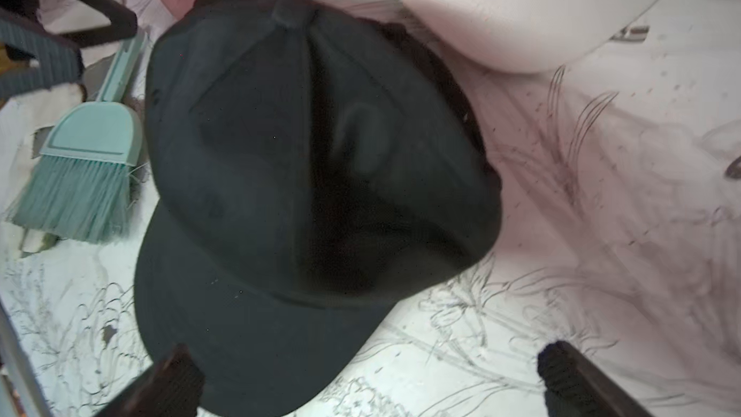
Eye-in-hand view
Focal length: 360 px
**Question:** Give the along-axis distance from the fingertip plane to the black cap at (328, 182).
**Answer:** 57 millimetres

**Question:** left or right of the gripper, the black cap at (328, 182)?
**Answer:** left

